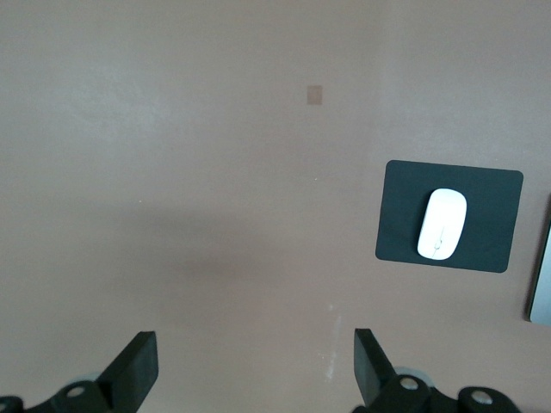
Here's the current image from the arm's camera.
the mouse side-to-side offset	right: 26.7 centimeters
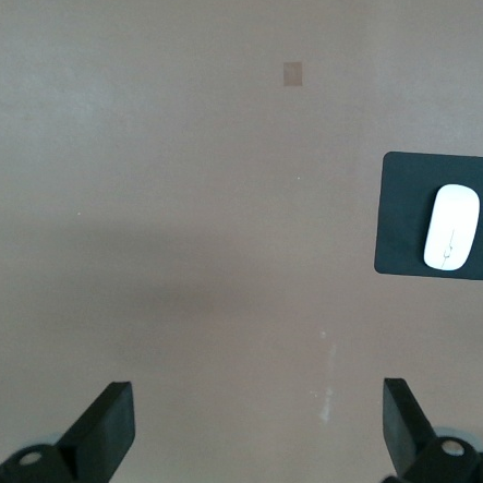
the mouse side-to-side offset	right: 22.5 centimeters
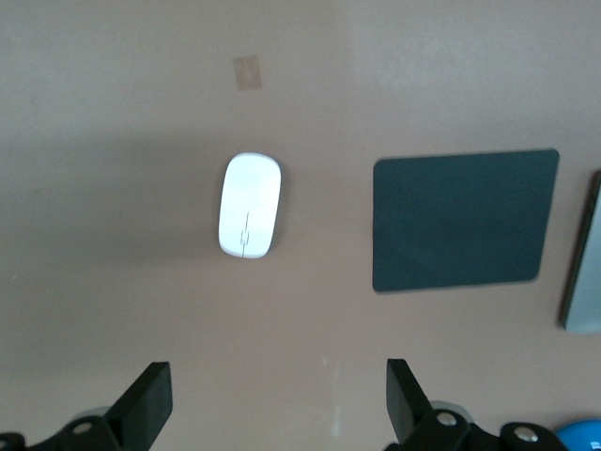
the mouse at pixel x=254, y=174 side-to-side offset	left: 4.1 centimeters
